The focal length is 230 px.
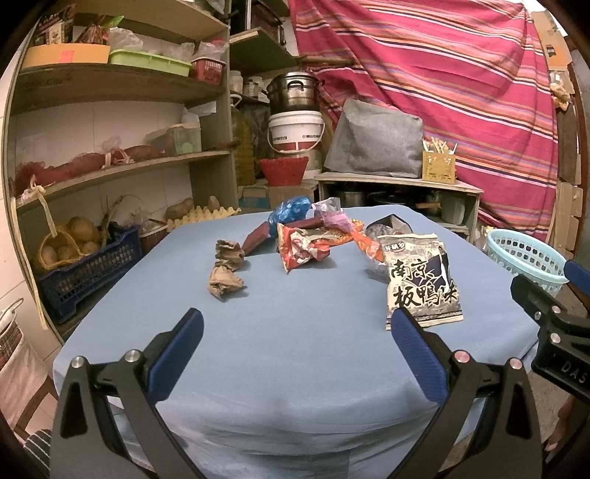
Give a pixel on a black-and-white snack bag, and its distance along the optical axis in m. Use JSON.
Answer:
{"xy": [420, 282], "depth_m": 0.222}

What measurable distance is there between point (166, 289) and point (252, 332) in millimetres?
185

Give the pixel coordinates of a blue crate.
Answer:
(85,269)

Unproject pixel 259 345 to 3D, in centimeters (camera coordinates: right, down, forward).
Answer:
(-3.7, 10.7, 21.7)

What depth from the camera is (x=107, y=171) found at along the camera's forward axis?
0.40 m

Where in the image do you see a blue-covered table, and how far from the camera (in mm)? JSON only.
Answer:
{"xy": [295, 354], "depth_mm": 202}

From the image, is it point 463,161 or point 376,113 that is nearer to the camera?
point 376,113

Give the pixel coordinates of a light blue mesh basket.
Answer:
[524,254]

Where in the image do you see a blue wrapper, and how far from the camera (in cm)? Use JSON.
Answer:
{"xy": [291, 210], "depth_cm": 43.6}

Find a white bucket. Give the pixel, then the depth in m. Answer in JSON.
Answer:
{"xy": [295, 129], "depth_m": 1.068}

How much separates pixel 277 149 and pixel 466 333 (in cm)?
116.6

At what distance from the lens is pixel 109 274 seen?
0.44 meters

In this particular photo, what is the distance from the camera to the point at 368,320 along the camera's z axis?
239 millimetres

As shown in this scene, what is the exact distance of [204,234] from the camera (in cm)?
54.7

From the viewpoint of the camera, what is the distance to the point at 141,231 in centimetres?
58.3

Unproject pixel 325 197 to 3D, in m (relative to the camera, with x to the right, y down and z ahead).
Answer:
(0.138, -0.204, 1.018)

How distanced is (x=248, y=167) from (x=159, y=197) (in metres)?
0.48

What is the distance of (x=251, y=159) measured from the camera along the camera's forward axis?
113.7cm

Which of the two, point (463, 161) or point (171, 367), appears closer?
point (171, 367)

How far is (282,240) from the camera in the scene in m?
0.36

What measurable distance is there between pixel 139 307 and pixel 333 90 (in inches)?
56.09

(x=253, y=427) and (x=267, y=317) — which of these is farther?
(x=267, y=317)

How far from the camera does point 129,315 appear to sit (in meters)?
0.25
